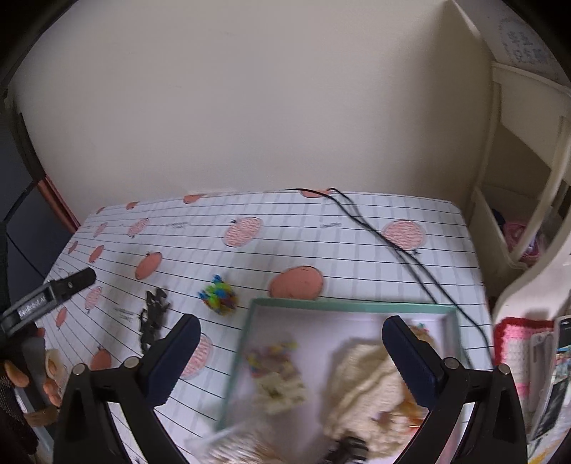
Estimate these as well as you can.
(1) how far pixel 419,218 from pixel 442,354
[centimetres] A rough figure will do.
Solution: 21 cm
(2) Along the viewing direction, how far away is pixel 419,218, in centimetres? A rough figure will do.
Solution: 30 cm
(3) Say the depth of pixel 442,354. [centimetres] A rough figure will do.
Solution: 17 cm
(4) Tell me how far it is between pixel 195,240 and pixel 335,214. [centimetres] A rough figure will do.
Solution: 25 cm
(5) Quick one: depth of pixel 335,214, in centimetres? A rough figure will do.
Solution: 35 cm
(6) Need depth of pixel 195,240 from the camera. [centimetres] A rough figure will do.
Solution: 37 cm
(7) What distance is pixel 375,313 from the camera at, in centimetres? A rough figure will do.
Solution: 21 cm
